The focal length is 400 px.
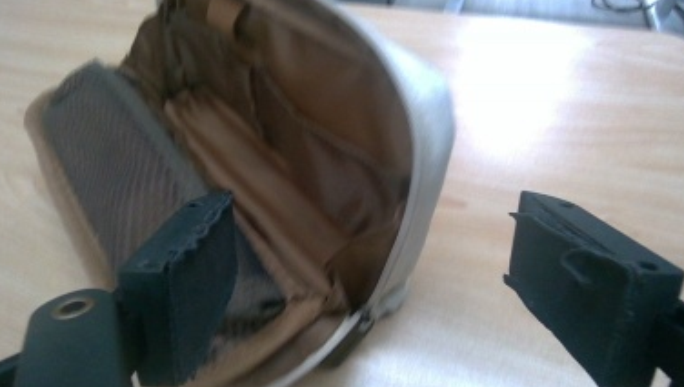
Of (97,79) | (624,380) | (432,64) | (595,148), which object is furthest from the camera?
(432,64)

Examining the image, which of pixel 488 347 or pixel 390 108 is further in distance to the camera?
pixel 488 347

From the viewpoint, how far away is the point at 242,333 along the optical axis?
0.130 m

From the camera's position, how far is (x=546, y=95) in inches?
10.64

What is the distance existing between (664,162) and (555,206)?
0.659ft

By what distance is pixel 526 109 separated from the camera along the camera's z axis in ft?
0.858

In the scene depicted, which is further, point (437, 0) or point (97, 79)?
point (437, 0)

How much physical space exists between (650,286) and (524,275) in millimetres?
29

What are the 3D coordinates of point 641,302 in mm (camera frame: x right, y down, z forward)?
(47, 17, 62)

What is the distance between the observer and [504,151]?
23.9 centimetres

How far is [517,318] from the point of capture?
0.569 ft

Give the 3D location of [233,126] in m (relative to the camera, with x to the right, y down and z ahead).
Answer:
(-0.070, -0.044, 0.255)

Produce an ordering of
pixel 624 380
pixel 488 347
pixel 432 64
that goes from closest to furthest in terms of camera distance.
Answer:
pixel 624 380, pixel 488 347, pixel 432 64

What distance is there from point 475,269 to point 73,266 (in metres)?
0.204

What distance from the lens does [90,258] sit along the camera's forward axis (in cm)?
16.7

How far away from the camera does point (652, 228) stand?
199 mm

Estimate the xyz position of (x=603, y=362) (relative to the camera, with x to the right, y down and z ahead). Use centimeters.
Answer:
(4.5, 2.9, 6.7)

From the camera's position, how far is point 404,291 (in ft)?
0.584

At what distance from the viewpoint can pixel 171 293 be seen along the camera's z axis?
0.214ft

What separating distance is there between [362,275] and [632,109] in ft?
0.750

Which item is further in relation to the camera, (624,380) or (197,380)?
(197,380)

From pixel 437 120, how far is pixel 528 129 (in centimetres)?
15.8

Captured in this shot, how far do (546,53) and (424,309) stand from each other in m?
0.235
